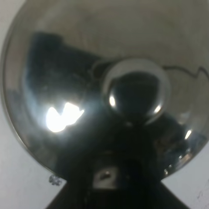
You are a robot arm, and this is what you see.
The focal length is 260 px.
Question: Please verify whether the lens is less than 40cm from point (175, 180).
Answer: yes

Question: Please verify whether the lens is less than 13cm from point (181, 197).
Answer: no

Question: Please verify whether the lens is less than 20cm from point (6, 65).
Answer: yes

